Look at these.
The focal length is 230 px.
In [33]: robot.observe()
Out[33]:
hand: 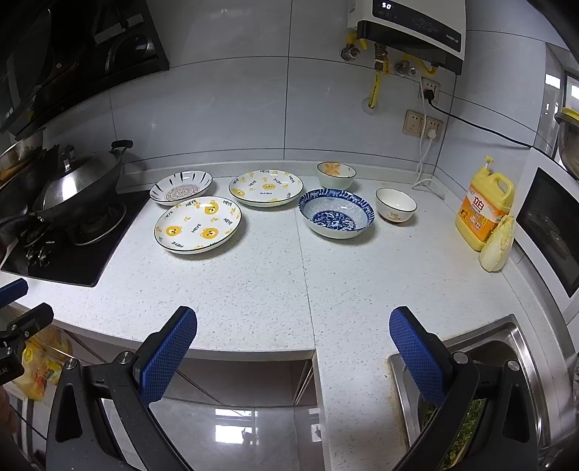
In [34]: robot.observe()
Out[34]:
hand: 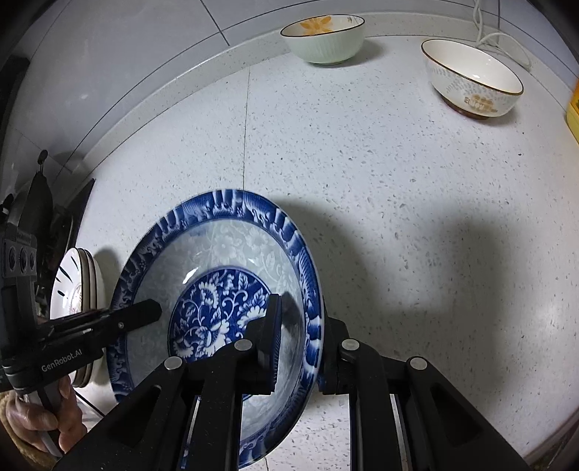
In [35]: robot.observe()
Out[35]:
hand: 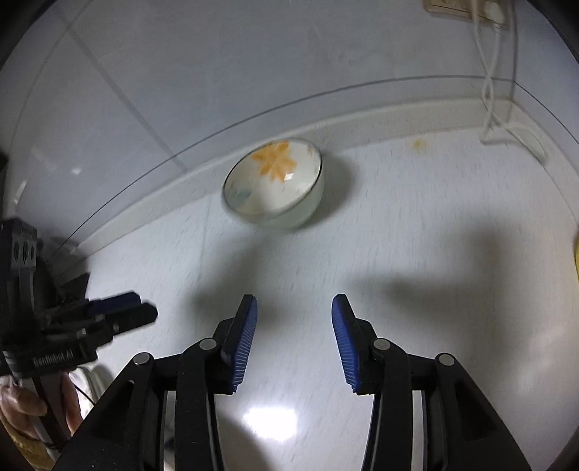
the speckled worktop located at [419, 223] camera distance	202 mm
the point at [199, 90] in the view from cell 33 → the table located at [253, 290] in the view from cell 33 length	566 mm
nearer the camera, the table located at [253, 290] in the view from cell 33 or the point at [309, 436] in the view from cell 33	The table located at [253, 290] in the view from cell 33
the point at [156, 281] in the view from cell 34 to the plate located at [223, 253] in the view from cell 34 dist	60 mm
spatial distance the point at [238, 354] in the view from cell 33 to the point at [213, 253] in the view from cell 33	206 mm
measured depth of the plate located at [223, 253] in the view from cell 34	146 mm
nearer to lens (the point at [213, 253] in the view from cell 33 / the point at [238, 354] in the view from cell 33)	The point at [238, 354] in the view from cell 33
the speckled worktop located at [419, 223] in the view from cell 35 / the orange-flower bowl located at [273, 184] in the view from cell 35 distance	167 mm
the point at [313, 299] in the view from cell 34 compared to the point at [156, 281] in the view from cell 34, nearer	The point at [313, 299] in the view from cell 34
